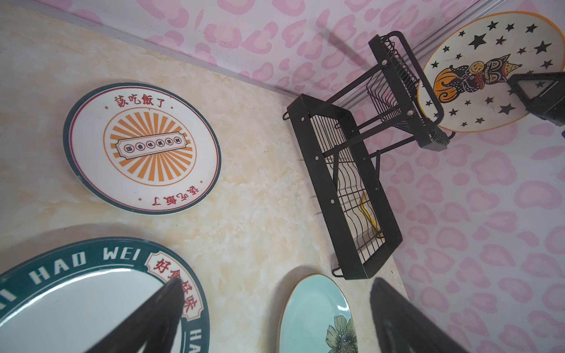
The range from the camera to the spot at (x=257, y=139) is forty-two centimetres.
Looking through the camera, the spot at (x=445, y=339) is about six centimetres away.
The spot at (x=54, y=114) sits twenty-two centimetres from the camera.
